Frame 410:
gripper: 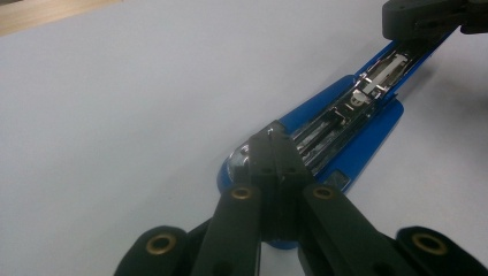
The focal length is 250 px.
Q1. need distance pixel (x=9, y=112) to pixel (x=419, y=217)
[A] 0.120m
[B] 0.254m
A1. [B] 0.254m

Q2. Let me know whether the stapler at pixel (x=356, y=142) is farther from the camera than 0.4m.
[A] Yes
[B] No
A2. [B] No

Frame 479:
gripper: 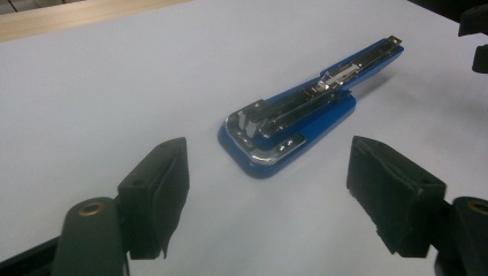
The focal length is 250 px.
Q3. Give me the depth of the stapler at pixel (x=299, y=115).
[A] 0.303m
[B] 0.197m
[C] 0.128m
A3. [B] 0.197m

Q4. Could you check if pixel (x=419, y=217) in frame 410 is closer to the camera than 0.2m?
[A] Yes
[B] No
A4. [A] Yes

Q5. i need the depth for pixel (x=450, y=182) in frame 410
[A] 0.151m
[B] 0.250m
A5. [A] 0.151m

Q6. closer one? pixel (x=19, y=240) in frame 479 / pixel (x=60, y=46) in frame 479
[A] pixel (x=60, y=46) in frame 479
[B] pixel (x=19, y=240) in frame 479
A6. [B] pixel (x=19, y=240) in frame 479

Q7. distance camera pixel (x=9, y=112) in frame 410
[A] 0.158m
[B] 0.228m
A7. [A] 0.158m

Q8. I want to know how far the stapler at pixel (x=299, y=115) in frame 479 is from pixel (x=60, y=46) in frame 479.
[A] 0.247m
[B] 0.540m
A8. [A] 0.247m

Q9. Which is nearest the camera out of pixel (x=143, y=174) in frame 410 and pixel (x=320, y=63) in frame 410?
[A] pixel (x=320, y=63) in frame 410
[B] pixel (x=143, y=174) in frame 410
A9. [B] pixel (x=143, y=174) in frame 410

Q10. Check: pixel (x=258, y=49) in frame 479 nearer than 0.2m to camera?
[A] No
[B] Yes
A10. [A] No

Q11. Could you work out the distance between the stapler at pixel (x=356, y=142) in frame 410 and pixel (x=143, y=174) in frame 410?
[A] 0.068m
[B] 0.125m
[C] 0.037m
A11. [B] 0.125m

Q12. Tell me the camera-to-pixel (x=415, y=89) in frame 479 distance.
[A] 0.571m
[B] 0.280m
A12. [B] 0.280m

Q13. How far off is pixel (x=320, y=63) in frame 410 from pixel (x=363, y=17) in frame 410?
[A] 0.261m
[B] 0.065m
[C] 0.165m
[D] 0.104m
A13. [D] 0.104m

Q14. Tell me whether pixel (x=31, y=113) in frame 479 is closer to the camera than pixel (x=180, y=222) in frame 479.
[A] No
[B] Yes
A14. [A] No

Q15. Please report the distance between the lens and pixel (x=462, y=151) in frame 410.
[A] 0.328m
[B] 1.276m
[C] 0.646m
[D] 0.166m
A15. [D] 0.166m

